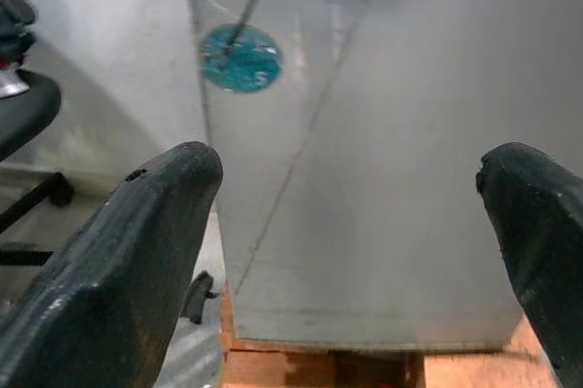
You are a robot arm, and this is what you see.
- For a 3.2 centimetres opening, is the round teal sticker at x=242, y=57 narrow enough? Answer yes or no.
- No
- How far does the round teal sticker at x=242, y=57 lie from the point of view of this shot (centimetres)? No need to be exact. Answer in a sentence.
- Relative to the camera, the round teal sticker at x=242, y=57 sits at a depth of 37 centimetres.
